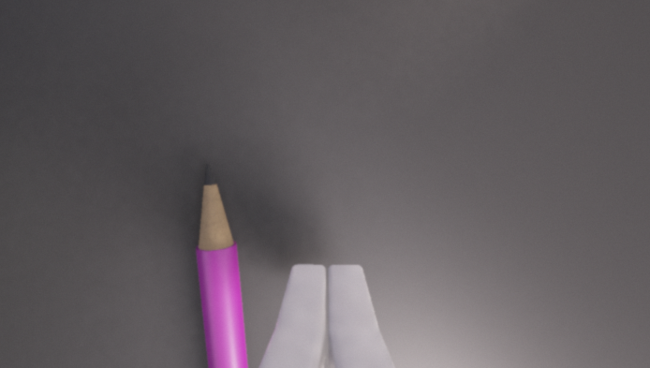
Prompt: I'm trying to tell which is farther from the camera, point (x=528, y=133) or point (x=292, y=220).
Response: Point (x=528, y=133).

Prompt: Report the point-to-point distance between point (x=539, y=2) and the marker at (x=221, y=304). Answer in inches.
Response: 5.7 inches.

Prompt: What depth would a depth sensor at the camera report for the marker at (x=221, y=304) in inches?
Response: 4.2 inches.

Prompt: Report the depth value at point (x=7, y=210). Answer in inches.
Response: 4.0 inches.

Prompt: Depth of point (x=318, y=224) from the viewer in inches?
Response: 4.9 inches.

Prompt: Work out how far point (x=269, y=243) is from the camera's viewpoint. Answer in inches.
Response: 4.8 inches.

